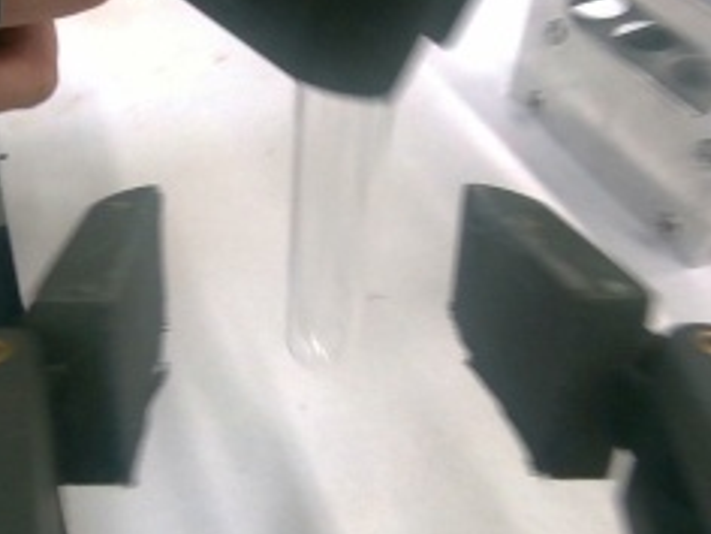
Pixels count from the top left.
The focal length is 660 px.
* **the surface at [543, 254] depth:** 3 in
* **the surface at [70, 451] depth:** 3 in
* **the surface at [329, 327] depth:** 8 in
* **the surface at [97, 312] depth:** 3 in
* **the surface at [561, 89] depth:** 10 in
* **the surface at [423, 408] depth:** 7 in
